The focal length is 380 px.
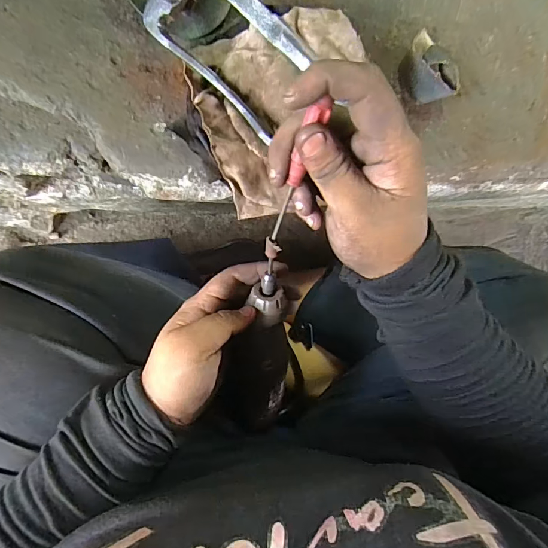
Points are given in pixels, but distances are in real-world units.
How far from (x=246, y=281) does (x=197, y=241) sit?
275mm

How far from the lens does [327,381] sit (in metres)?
0.450

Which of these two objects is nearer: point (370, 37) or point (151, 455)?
point (151, 455)

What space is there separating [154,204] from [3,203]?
0.157 metres

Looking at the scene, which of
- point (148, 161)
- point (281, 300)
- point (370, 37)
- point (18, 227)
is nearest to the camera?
point (281, 300)

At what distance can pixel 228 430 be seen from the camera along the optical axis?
369mm

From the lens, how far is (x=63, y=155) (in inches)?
12.45

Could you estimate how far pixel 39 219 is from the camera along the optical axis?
491 mm

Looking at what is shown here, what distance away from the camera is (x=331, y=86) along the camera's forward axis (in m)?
0.167

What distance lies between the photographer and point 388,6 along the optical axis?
1.157 ft

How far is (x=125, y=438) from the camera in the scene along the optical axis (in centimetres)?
24.2

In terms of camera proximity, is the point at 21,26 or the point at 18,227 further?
the point at 18,227

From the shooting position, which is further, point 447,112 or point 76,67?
point 447,112

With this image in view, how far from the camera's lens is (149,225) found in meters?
0.527

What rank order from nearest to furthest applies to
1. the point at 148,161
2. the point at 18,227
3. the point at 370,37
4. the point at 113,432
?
1. the point at 113,432
2. the point at 148,161
3. the point at 370,37
4. the point at 18,227

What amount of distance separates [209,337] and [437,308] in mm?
143

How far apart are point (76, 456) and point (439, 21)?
46.7 cm

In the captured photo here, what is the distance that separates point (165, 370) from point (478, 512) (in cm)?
18.8

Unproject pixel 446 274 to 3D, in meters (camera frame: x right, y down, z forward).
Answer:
(0.100, 0.001, 0.221)

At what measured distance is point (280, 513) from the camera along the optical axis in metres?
0.187

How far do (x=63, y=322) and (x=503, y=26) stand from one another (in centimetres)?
47.7

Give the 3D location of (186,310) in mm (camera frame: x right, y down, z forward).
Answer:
(-62, 26, 269)

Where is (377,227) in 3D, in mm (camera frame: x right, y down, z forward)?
(52, -23, 190)
